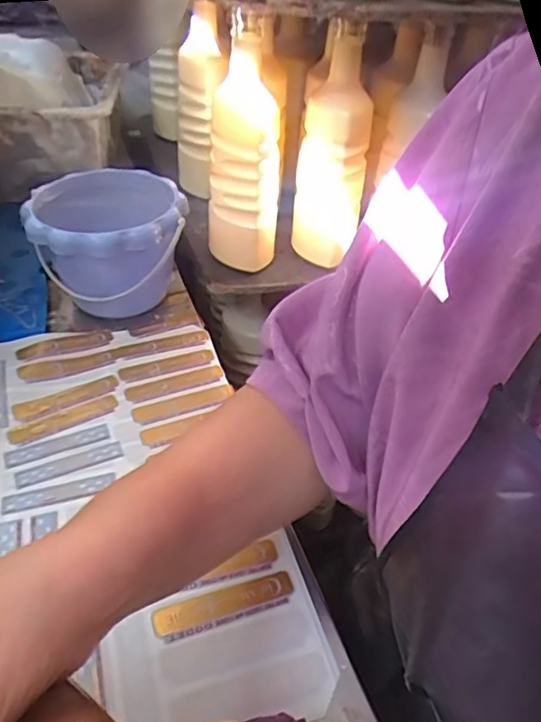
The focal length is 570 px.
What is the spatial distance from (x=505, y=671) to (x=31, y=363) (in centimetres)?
48.1

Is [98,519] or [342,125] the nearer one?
[98,519]

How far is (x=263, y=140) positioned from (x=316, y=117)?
6.8 centimetres

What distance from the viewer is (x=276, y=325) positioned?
366 mm

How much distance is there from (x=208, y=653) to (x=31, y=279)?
51.5 centimetres

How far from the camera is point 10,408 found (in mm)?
515

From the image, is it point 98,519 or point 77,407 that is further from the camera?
point 77,407

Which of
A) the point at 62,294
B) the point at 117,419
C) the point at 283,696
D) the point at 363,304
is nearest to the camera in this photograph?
the point at 363,304

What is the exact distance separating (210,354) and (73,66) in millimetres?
943

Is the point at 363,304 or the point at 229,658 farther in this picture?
the point at 229,658

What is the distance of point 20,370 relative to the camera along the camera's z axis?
1.804ft

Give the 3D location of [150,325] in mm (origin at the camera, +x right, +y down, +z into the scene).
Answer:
(-131, -39, 624)

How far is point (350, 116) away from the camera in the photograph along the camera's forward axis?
571mm

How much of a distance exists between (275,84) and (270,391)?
1.504 feet

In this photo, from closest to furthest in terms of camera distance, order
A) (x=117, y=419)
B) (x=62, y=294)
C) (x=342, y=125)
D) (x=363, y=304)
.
(x=363, y=304) < (x=117, y=419) < (x=342, y=125) < (x=62, y=294)

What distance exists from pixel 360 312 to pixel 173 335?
1.128 ft

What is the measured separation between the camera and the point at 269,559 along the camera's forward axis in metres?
0.405

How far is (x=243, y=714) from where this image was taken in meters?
0.331

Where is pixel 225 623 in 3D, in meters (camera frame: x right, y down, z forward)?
(-0.029, 0.172, 0.371)

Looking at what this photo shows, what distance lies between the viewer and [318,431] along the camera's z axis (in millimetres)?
336

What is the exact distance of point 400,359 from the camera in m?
0.278

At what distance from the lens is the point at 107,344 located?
0.599 meters

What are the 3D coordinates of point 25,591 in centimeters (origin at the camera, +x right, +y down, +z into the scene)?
(-8.7, 8.2, 20.3)
